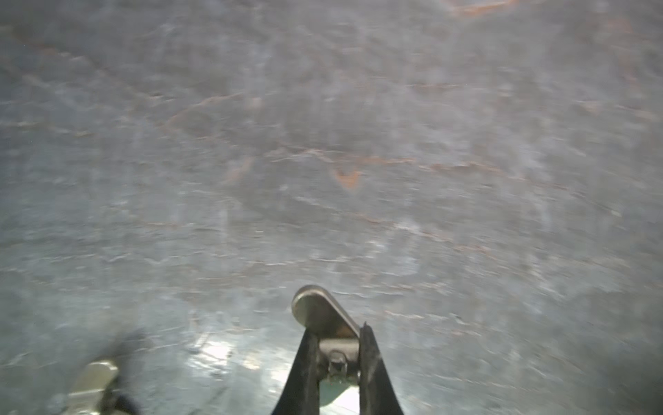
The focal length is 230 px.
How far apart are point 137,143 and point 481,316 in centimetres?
27.5

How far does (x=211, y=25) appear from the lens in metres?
0.156

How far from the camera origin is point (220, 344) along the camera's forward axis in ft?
0.510

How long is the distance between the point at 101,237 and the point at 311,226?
132 mm

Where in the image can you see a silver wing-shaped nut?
(315,305)

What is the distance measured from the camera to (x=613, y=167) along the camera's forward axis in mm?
207

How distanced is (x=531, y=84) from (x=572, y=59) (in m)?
0.048

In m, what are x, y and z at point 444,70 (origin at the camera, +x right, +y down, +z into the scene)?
(0.083, -0.099, 0.182)

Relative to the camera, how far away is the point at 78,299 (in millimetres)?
143

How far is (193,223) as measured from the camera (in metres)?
0.153

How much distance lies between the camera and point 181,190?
0.500ft

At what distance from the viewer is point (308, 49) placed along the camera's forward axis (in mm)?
166

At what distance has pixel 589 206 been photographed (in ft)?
0.664

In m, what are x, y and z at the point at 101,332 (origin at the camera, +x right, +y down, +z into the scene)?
(-0.149, 0.074, 0.145)

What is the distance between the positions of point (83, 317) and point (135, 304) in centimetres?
2.9

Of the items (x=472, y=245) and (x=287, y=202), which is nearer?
(x=287, y=202)

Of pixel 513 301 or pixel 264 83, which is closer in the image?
pixel 264 83

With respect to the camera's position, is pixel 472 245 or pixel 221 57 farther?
pixel 472 245
